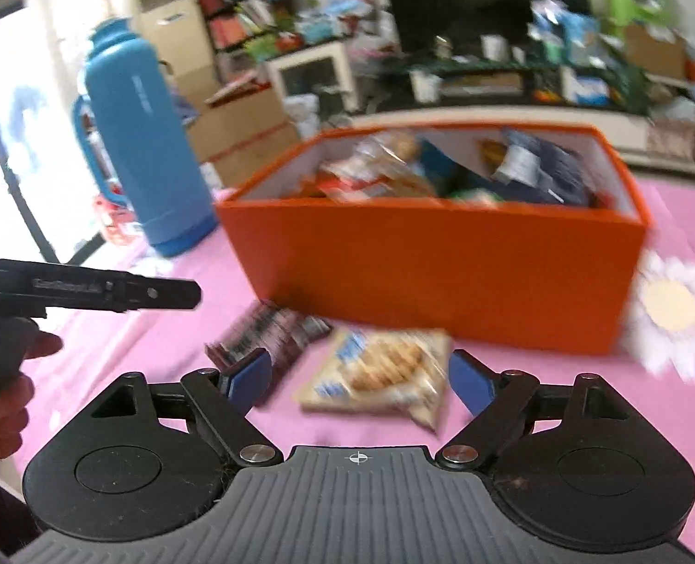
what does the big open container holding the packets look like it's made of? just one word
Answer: cardboard
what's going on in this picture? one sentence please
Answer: a gripper with two open jaws is facing a couple of snack packets on a table, with an open box full of wrapped items and a tall flask-like container behind them.
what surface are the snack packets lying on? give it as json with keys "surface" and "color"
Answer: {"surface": "cloth-covered table", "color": "pink"}
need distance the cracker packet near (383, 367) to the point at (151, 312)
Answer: Best guess: 295 mm.
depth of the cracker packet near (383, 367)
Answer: The cracker packet near (383, 367) sits about 197 mm away.
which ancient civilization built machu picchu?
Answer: the inca built it in the 15th century.
